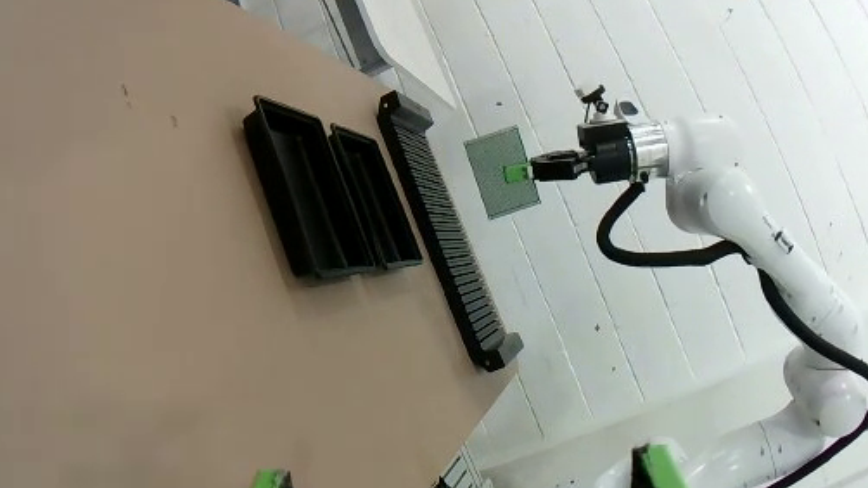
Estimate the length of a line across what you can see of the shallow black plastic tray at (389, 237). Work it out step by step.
Real size ≈ 18.5 cm
Edge pixels: (348, 130), (401, 265)
Size in the image = sqrt((401 - 348)^2 + (265 - 130)^2) = 145 px
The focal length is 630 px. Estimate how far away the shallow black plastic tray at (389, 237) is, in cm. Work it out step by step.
Distance = focal length * real size / size in the image = 630 * 18.5 / 145 = 80.4 cm
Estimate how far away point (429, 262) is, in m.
0.954
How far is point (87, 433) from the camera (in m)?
0.286
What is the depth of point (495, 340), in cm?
104.3
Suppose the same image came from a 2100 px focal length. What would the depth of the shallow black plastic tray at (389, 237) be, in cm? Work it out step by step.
Distance = focal length * real size / size in the image = 2100 * 18.5 / 145 = 267.9 cm
